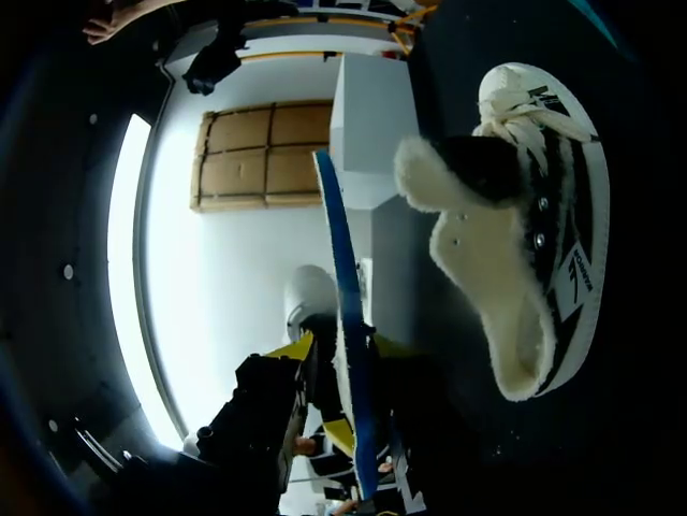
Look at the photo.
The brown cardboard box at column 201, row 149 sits 132.9 centimeters from the camera.
